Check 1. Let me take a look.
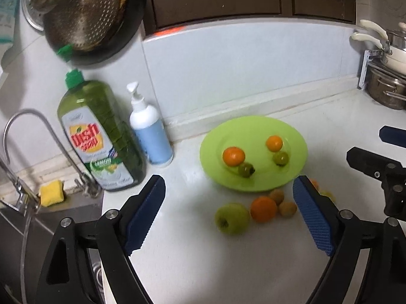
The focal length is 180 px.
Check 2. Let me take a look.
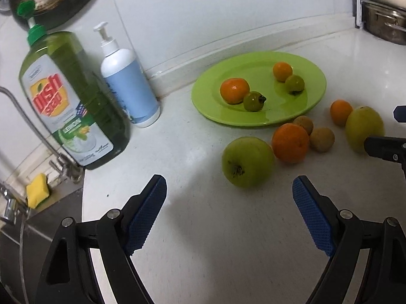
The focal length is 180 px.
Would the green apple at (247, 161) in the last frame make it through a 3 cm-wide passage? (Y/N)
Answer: N
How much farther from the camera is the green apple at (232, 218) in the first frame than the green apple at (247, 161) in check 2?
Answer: 7.4 cm
